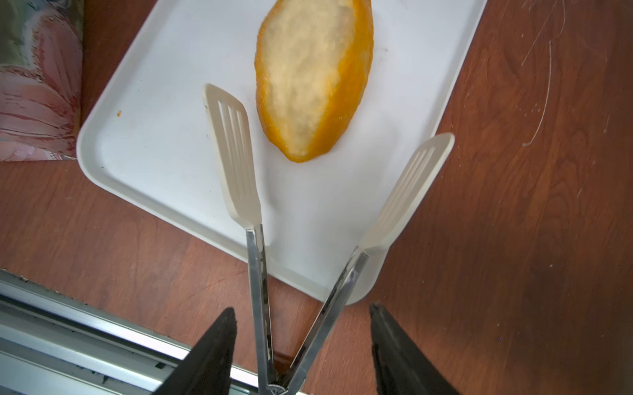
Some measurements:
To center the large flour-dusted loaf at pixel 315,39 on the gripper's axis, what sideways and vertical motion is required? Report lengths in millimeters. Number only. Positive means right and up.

(5, 108)

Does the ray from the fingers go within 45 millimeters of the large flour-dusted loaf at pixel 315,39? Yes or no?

No.

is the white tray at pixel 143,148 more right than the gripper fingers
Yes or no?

No.

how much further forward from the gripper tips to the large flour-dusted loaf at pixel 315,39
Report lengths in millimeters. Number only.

116

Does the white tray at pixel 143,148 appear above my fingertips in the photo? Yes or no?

Yes.

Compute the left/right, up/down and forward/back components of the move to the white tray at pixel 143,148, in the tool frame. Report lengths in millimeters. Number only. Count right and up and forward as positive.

(-140, 35, 122)

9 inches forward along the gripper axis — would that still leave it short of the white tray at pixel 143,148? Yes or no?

No.

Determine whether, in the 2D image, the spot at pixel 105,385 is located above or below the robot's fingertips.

Below.

